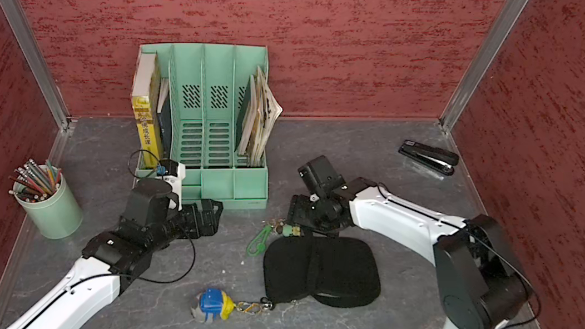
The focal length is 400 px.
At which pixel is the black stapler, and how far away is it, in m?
(446, 161), 1.091 m
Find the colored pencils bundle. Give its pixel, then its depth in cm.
(32, 182), 91.0 cm
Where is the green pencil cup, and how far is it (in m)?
(46, 200), 0.860 m
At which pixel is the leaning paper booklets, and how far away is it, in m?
(264, 111), 0.949 m
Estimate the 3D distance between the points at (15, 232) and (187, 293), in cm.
49.0
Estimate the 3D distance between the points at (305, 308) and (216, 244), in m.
0.25
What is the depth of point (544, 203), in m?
0.89
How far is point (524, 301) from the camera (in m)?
0.50
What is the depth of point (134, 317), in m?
0.86
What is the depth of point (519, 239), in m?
0.97
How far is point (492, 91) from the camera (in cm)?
107.1
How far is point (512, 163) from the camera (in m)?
0.99
